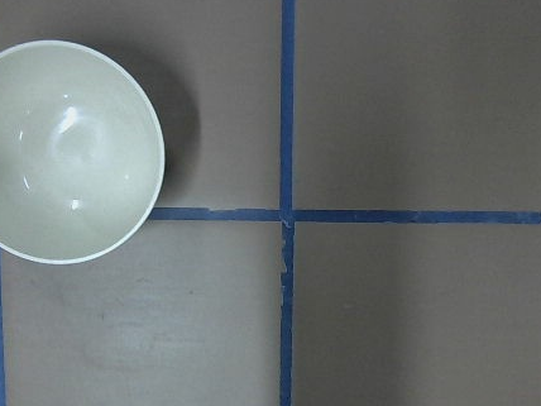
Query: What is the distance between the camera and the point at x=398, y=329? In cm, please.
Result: 49.5 cm
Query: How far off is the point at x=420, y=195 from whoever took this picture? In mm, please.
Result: 477 mm
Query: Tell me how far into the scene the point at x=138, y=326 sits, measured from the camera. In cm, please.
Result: 49.3 cm
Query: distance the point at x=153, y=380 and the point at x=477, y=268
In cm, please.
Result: 28.7 cm
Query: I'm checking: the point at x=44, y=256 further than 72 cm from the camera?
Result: no
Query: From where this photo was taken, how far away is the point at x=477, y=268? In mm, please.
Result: 487 mm
